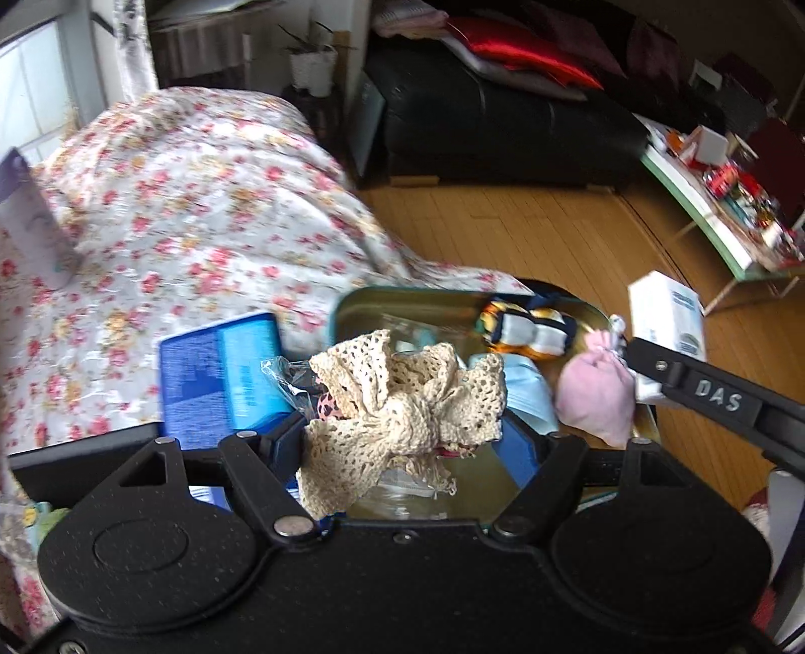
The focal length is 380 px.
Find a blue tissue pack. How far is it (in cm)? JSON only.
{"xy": [216, 391], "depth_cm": 21.3}
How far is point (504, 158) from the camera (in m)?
1.036
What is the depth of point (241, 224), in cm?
38.0
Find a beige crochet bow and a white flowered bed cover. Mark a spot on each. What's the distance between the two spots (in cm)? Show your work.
Beige crochet bow: at (403, 405), depth ≈ 12.3 cm
White flowered bed cover: at (202, 205), depth ≈ 39.1 cm
Difference across the image ≈ 30.1 cm
Depth difference = 39.1 − 12.3 = 26.8 cm
Straight-line distance = √(difference across the image² + depth difference²) = √(30.1² + 26.8²) = 40.3 cm
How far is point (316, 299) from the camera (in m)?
0.328
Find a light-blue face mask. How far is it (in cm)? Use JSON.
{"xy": [527, 387], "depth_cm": 26.9}
